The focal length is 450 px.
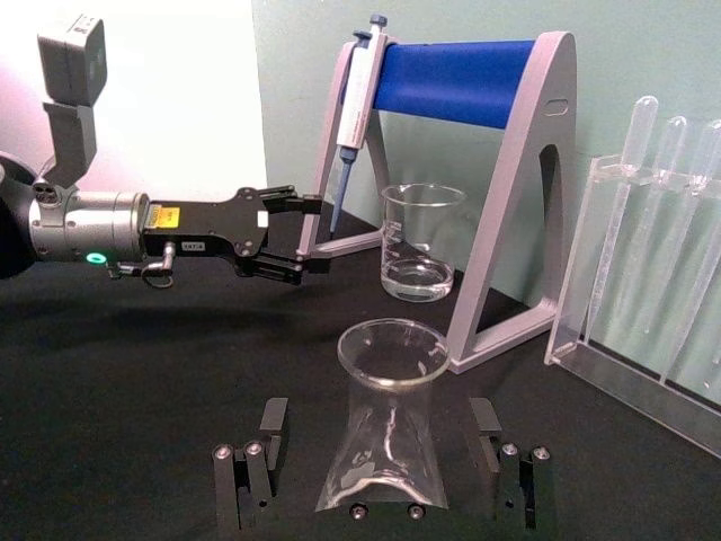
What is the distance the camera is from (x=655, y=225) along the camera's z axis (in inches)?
14.47

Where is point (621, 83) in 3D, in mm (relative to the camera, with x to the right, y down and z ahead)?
(224, -159, 374)

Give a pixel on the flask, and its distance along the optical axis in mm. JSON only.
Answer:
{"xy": [389, 428], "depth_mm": 172}

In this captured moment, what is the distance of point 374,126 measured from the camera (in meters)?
0.569

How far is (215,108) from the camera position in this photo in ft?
3.176

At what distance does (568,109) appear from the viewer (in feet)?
1.135

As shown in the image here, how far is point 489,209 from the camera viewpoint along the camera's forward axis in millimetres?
359

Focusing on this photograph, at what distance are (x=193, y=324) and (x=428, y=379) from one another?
360mm

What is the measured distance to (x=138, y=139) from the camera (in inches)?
36.28

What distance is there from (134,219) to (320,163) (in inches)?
10.72

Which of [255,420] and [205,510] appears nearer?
[205,510]

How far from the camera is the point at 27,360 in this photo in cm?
40.1

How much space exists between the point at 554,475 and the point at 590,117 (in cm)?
30.8

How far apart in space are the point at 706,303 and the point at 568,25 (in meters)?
0.268

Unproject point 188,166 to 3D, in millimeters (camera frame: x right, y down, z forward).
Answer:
(-379, -235, 992)

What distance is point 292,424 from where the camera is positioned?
0.335 metres

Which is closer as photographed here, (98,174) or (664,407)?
(664,407)

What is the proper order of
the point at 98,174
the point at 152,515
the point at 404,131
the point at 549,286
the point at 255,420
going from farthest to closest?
1. the point at 98,174
2. the point at 404,131
3. the point at 549,286
4. the point at 255,420
5. the point at 152,515
